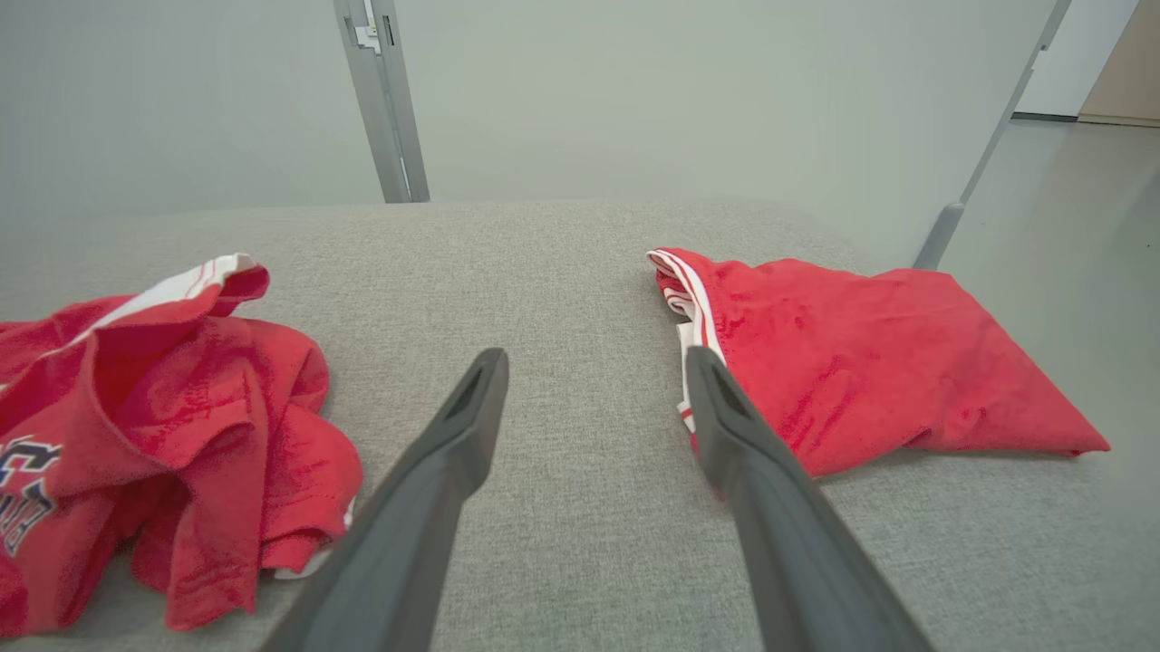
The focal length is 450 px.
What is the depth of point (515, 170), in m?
0.72
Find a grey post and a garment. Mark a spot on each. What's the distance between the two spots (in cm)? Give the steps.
Grey post: pixel (381, 100), depth ≈ 63.8 cm
Garment: pixel (137, 435), depth ≈ 12.9 cm
Gap in the image plane ≈ 38.6 cm
Depth gap = 63.8 − 12.9 = 50.9 cm
Distance = √(gap in the image plane² + depth gap²) = √(38.6² + 50.9²) = 63.9 cm
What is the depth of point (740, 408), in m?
0.09
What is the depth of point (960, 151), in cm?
73.5
